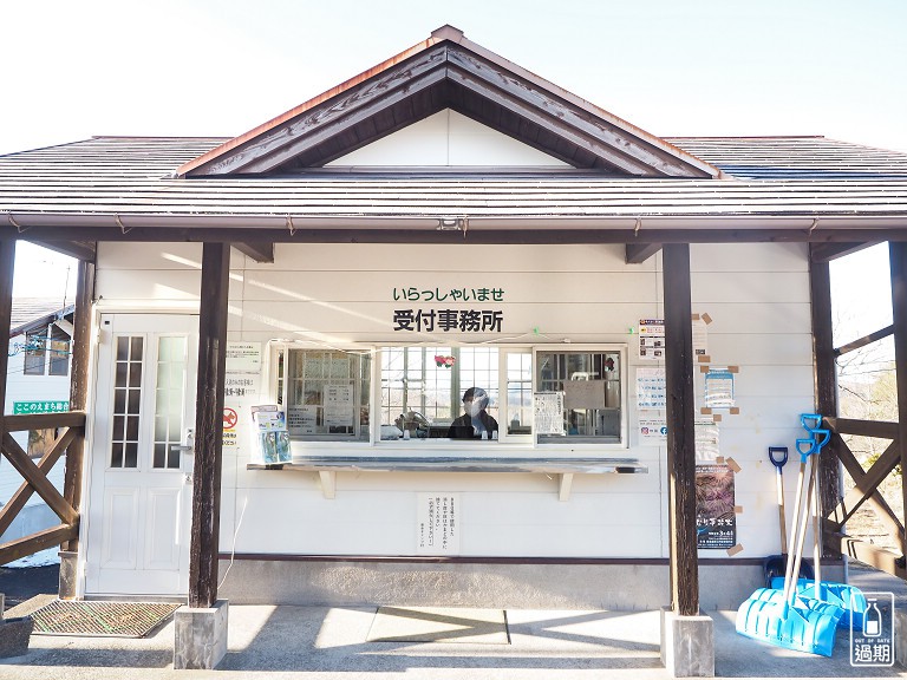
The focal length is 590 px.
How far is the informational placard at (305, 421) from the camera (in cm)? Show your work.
Edges: (303, 404), (303, 435)
Real span ≈ 27.8 cm
Apparent span = 435 − 404 = 31 px
Distance from the camera = focal length × real span / apparent span = 590 × 27.8 / 31 = 529.1 cm
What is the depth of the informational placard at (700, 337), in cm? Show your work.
Edges: (700, 314), (700, 356)
Real span ≈ 38.6 cm
Apparent span = 356 − 314 = 42 px
Distance from the camera = focal length × real span / apparent span = 590 × 38.6 / 42 = 542.2 cm
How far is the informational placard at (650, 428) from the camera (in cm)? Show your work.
Edges: (652, 410), (652, 443)
Real span ≈ 29.6 cm
Apparent span = 443 − 410 = 33 px
Distance from the camera = focal length × real span / apparent span = 590 × 29.6 / 33 = 529.2 cm
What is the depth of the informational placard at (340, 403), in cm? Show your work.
Edges: (338, 384), (338, 427)
Real span ≈ 39.0 cm
Apparent span = 427 − 384 = 43 px
Distance from the camera = focal length × real span / apparent span = 590 × 39.0 / 43 = 535.1 cm
